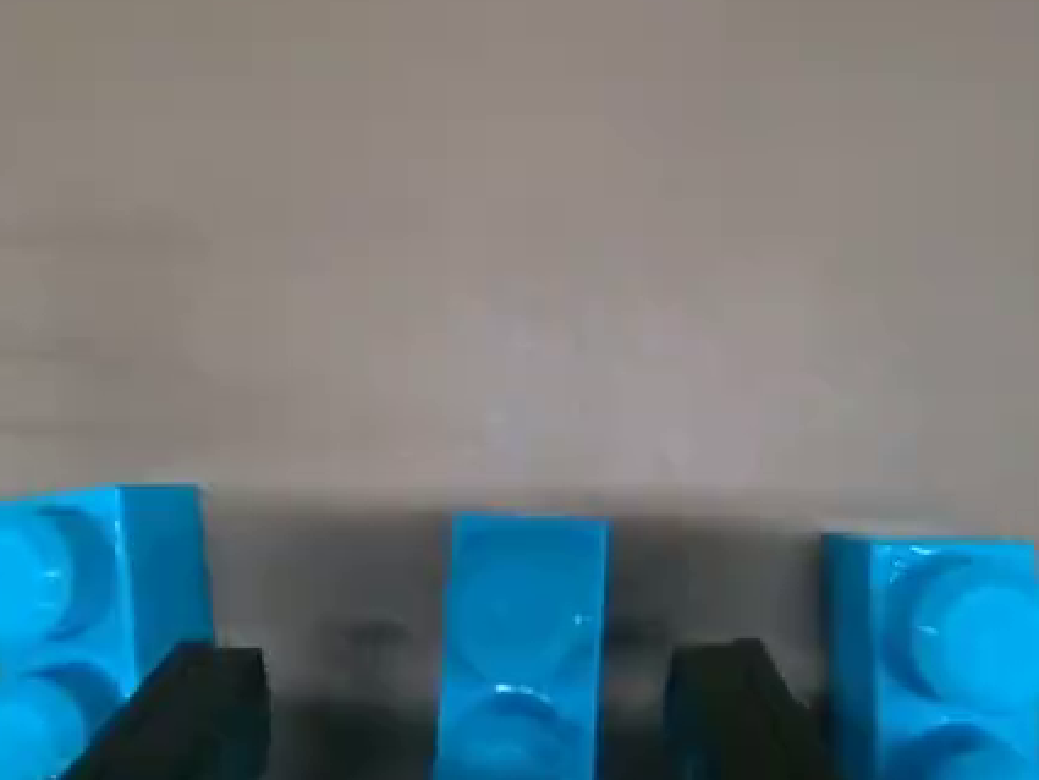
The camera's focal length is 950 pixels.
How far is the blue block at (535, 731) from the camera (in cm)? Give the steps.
Physical size ~ 2.9 cm
Opposite edges: (438, 726), (594, 735)
Apparent size = sqrt((594 - 438)**2 + (735 - 726)**2) = 156 px
Depth = focal length * physical size / apparent size = 950 * 2.9 / 156 = 17.7 cm
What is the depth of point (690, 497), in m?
0.22
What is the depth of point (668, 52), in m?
0.24
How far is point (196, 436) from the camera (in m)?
0.23
